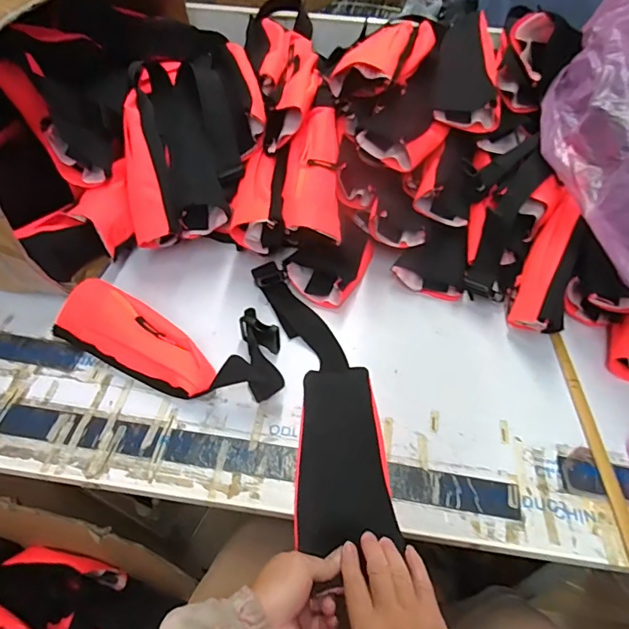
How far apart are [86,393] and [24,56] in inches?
16.32

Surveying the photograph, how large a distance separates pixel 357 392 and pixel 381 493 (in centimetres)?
11.1

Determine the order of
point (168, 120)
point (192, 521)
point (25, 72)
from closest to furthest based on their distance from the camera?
point (25, 72)
point (168, 120)
point (192, 521)

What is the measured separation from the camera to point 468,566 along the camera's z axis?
3.242 ft

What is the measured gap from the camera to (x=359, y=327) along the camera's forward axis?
0.657 meters

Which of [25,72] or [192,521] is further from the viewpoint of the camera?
[192,521]

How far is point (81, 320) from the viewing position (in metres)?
0.606

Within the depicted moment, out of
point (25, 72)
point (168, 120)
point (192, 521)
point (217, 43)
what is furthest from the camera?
point (192, 521)

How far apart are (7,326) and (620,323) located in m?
0.826

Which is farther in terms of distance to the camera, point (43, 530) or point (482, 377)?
point (43, 530)

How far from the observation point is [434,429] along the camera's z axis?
1.822 feet

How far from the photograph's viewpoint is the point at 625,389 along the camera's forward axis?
59.1 cm

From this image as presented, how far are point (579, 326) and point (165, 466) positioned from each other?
576mm

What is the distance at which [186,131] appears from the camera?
2.216ft

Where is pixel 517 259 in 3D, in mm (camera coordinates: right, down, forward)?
(288, -79, 663)

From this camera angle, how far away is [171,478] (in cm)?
50.8

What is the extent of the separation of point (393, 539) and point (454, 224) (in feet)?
1.424

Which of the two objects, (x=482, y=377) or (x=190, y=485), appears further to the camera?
(x=482, y=377)

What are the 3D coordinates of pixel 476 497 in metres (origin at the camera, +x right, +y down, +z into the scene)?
(0.174, 0.197, 0.501)

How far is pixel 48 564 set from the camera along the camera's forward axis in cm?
84.7

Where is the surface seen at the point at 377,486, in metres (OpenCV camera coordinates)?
(0.065, 0.178, 0.484)

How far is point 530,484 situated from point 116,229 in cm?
62.1

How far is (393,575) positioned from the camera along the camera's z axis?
0.403m
